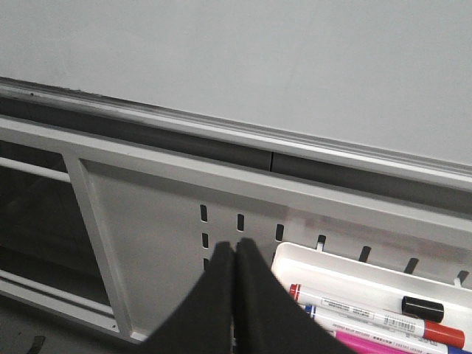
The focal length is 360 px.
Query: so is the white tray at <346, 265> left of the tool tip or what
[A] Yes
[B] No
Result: [B]
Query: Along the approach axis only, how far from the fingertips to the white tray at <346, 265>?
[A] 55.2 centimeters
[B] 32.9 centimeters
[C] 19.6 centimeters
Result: [C]
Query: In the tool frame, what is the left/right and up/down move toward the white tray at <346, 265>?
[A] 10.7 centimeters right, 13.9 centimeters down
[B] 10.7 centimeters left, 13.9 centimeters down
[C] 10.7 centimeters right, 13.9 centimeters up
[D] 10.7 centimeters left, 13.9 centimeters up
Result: [A]
